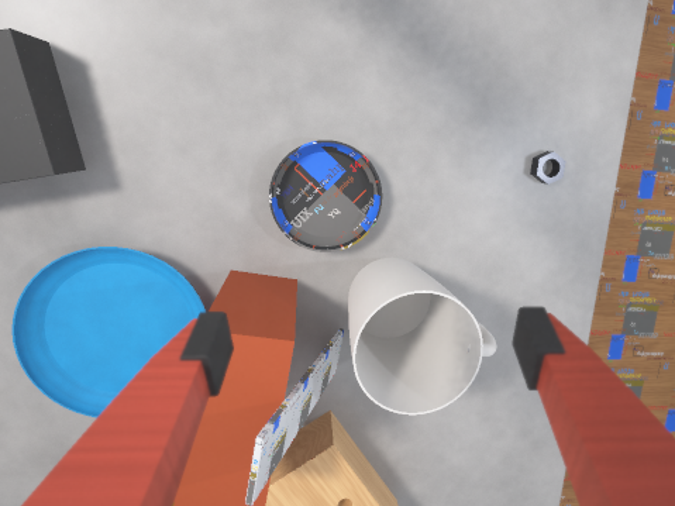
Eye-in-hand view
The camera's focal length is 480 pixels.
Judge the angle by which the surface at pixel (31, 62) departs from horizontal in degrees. 90 deg
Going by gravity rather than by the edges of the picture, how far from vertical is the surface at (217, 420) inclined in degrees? 90 deg
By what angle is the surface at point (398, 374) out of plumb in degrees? 3 deg
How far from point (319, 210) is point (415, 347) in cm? 15 centimeters
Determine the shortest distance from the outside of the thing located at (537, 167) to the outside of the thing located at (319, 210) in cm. 14 centimeters
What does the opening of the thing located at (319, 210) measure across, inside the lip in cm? 9 centimeters
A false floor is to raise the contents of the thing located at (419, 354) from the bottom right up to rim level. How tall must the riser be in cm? 11 centimeters
